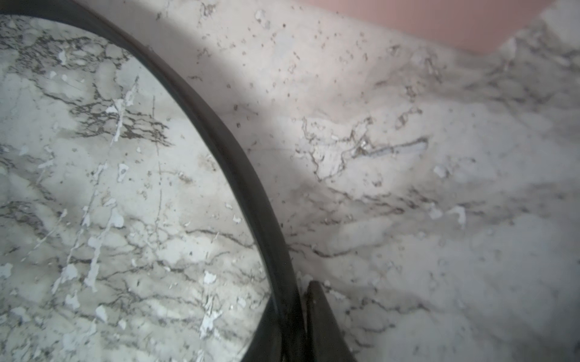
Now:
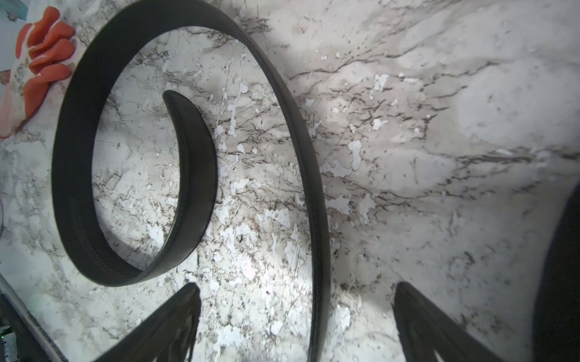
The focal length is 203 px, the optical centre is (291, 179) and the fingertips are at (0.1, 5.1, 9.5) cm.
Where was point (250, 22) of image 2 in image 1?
[140, 120]
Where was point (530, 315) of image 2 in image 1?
out of view
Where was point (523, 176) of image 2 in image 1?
out of view
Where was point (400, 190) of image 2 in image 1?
out of view
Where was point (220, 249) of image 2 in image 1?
out of view
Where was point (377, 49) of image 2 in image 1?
[304, 237]
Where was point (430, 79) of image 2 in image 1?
[359, 302]
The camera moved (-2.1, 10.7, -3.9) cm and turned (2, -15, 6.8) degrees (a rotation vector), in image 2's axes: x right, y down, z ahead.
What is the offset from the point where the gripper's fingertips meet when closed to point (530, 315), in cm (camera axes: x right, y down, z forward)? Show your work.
Match in image 1: out of view, so can't triangulate
Estimated depth ≈ 9.7 cm
Right of the camera ≈ 11.5 cm
Down from the camera ≈ 6.1 cm
From the fingertips = (right, down, depth) - fingertips = (11.5, 6.1, 9.7) - (0.1, 5.1, 9.5) = (11.4, 1.0, 0.2) cm
Between the fingers? no
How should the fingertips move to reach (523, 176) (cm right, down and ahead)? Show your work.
Match in image 1: out of view, so can't triangulate
Estimated depth ≈ 10.2 cm
Right of the camera = (x - centre x) · depth / focal length = (523 - 291) · 10.2 / 203 = 11.7 cm
Down from the camera = (y - centre y) · depth / focal length = (176 - 179) · 10.2 / 203 = -0.2 cm
From the fingertips = (right, down, depth) - fingertips = (11.7, -0.2, 10.2) - (0.1, 5.1, 9.5) = (11.6, -5.3, 0.7) cm
Between the fingers? no
